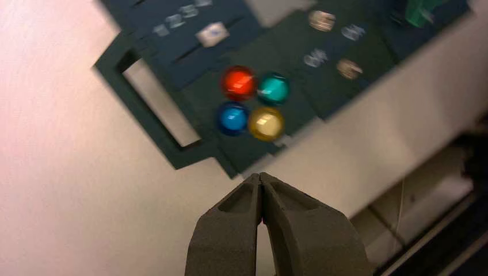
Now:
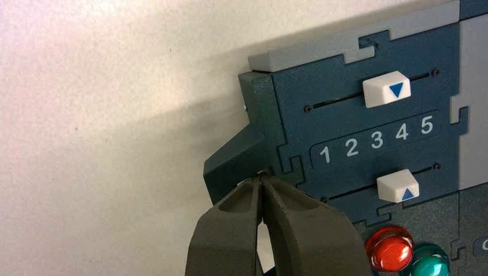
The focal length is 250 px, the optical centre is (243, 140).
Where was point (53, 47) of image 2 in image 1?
out of view
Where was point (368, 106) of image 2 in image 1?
out of view
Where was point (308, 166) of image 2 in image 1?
[154, 41]
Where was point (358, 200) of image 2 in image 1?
[200, 55]
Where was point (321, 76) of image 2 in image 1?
out of view
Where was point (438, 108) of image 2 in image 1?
out of view
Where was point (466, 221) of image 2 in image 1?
[286, 48]
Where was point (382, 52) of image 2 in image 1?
out of view
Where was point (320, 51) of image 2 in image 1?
out of view
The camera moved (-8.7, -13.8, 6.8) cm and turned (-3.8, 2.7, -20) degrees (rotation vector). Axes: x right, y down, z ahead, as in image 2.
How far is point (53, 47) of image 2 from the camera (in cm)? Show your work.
Same point in image 1: out of view, so can't triangulate
Estimated depth ≈ 17.8 cm
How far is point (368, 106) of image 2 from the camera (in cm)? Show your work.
Same point in image 1: out of view, so can't triangulate
Estimated depth ≈ 13.0 cm
